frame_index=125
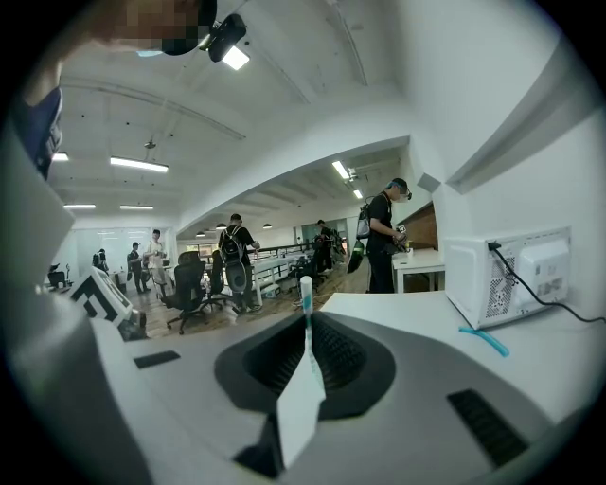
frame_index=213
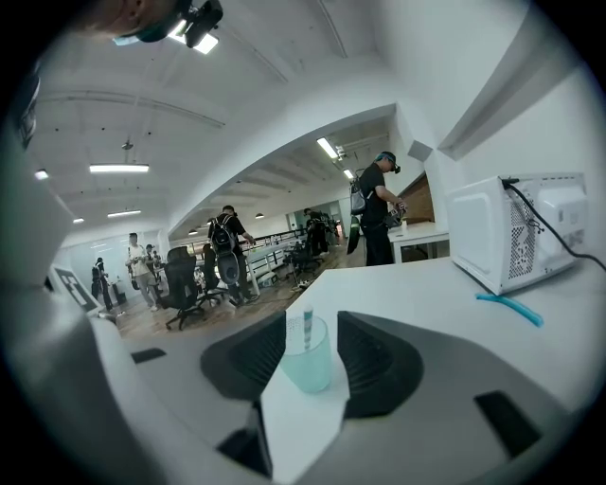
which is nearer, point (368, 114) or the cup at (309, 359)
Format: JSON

{"result": "cup at (309, 359)"}

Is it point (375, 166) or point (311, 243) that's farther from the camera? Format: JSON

{"result": "point (311, 243)"}

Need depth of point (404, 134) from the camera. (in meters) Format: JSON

{"result_m": 1.15}

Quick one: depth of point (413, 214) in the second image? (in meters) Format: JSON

{"result_m": 2.67}

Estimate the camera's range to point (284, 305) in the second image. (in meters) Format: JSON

{"result_m": 1.87}

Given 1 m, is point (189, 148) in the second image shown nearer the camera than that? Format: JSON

{"result": false}

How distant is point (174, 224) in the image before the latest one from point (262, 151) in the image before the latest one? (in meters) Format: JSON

{"result_m": 4.68}

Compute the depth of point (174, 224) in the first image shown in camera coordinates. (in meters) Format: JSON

{"result_m": 4.21}

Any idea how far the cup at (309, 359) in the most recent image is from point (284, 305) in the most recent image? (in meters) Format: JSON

{"result_m": 1.92}

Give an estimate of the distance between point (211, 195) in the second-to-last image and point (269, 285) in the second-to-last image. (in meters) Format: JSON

{"result_m": 2.64}

